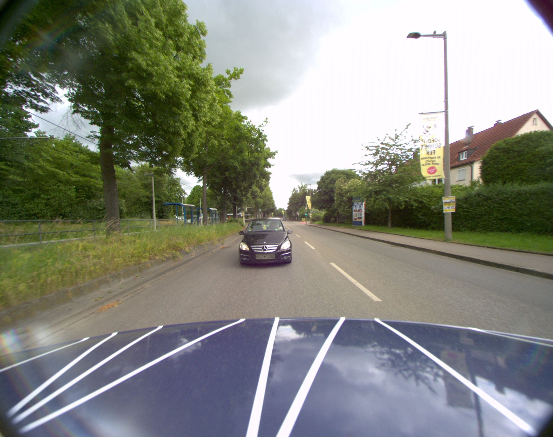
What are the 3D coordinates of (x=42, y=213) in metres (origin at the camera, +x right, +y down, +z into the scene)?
(-21.34, -0.67, 17.60)

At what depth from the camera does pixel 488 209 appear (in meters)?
11.6

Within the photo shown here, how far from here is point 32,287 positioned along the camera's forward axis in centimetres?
333

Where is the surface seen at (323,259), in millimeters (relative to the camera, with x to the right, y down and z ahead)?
(1827, 1545, 7674)

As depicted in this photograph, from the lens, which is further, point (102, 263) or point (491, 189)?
point (491, 189)

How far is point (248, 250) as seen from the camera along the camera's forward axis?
5980 mm

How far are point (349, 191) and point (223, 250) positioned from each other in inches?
786

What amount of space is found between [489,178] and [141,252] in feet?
62.6

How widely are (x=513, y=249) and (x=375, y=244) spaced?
5.61 m

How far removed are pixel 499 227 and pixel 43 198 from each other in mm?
37466

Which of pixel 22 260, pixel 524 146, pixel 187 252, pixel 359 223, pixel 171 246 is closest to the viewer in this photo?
pixel 22 260

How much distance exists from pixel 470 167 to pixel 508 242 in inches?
635

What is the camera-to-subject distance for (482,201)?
11.8m

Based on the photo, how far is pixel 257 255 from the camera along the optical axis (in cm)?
599

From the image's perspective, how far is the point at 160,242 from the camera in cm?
792

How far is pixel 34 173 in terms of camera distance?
57.0ft

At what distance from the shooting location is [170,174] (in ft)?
32.5

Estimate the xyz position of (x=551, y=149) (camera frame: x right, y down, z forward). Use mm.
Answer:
(12553, -3263, 8902)

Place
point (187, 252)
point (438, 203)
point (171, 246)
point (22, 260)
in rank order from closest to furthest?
point (22, 260)
point (171, 246)
point (187, 252)
point (438, 203)

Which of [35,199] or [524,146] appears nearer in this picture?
[524,146]

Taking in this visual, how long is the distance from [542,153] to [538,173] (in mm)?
1071

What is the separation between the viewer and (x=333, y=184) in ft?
107
